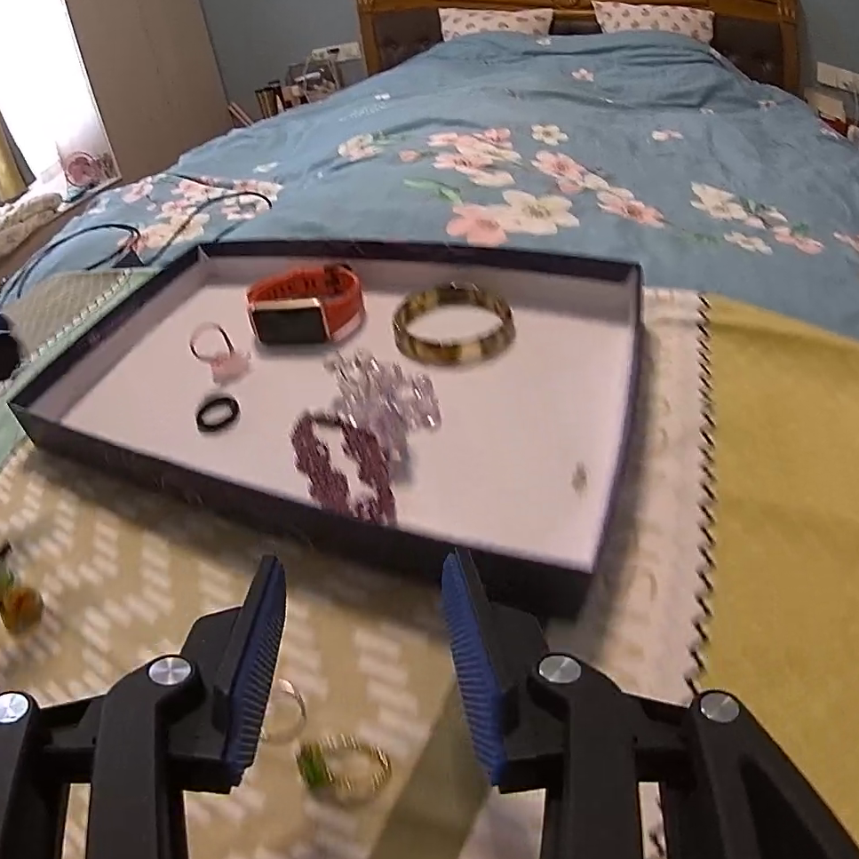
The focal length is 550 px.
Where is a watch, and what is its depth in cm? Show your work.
Pixel: (315, 303)
Opposite edges: (249, 313), (362, 299)
Size in the image = sqrt((362 - 249)^2 + (313 - 299)^2) = 114 px
Physical size ≈ 6.2 cm
Distance from the camera = focal length * physical size / size in the image = 550 * 6.2 / 114 = 29.9 cm
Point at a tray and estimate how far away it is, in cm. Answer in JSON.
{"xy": [493, 484], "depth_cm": 20.2}
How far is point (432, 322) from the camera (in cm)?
28.7
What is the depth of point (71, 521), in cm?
23.1
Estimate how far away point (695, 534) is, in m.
0.166
